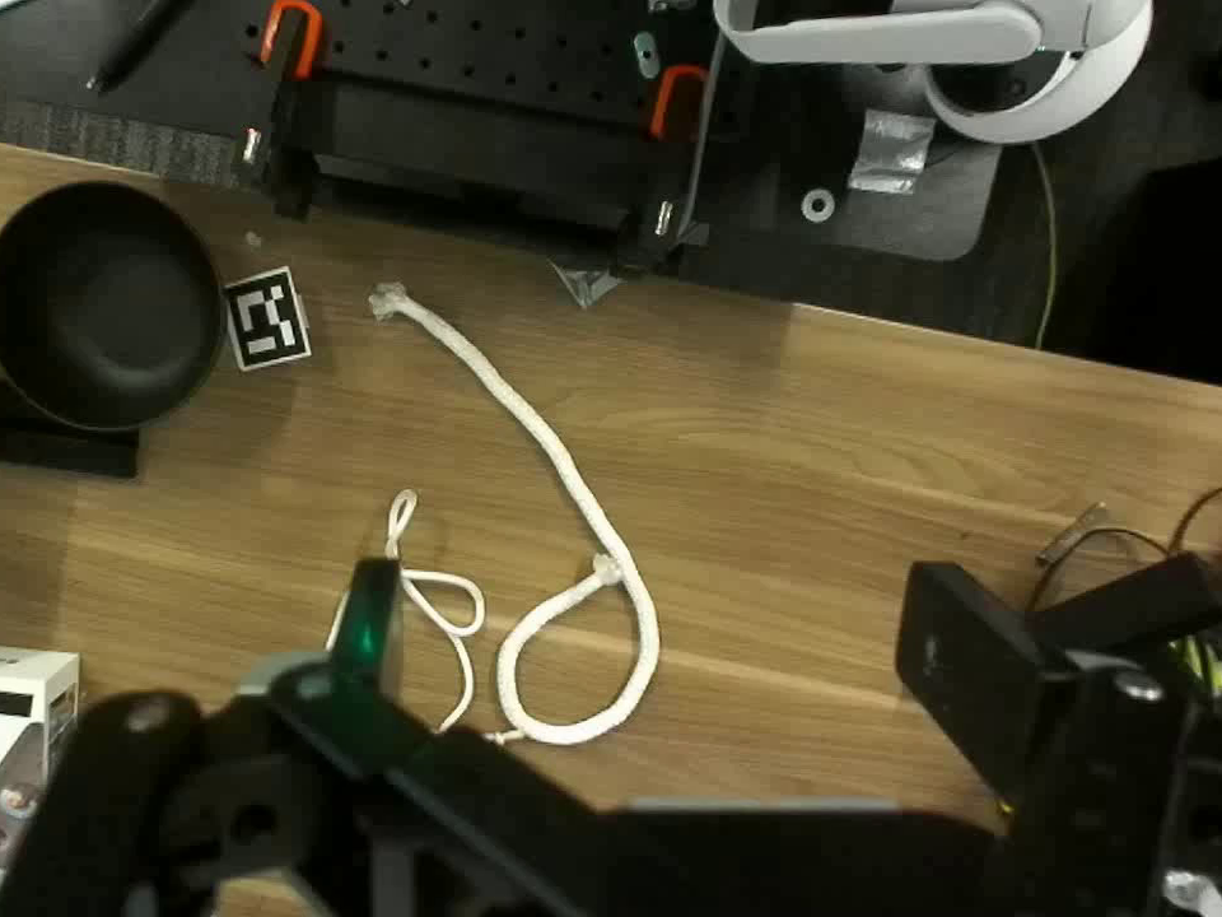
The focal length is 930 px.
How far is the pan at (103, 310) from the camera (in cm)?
73.0
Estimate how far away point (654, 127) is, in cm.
54.0
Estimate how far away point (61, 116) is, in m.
1.447
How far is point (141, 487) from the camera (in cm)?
73.9
